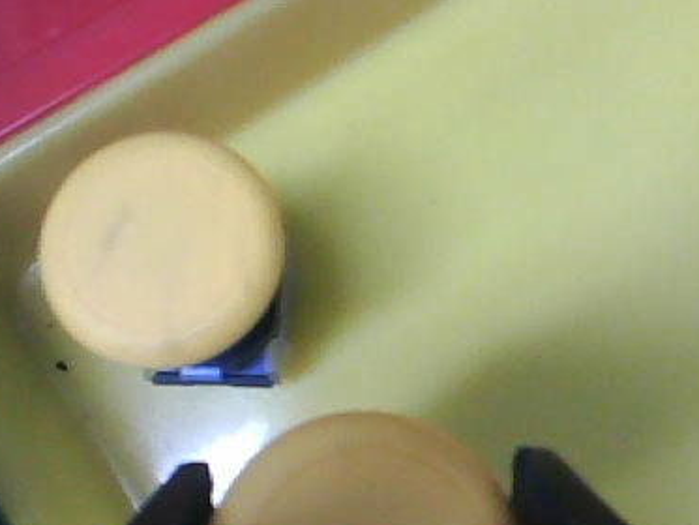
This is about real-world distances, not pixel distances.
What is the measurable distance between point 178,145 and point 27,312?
88 mm

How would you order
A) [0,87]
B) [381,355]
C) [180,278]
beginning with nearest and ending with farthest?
[180,278] < [0,87] < [381,355]

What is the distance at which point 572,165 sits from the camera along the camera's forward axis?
9.02 inches

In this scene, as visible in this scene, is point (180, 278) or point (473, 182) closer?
point (180, 278)

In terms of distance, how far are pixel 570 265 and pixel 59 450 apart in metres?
0.126

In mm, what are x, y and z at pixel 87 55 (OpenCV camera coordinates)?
(-57, -45, 201)

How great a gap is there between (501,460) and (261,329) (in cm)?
6.9

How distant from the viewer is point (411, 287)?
0.223 meters

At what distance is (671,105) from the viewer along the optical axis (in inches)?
9.14

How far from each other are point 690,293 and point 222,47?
125 mm

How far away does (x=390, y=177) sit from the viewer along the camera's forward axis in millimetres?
229

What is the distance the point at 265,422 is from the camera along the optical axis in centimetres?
21.6

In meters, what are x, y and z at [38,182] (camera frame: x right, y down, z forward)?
(-0.069, -0.018, 0.205)

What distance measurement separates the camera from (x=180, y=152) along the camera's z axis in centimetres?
15.1

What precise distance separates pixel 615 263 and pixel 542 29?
63mm

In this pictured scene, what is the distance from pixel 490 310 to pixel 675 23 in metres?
0.089

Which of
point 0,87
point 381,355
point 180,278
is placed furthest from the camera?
point 381,355

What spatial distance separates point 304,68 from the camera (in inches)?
8.96

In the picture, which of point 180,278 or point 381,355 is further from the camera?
point 381,355

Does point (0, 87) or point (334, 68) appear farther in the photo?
point (334, 68)

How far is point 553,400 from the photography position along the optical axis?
0.217m

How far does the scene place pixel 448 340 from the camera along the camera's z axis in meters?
0.220

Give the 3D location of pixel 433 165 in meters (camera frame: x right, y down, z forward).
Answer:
(0.021, -0.024, 0.229)
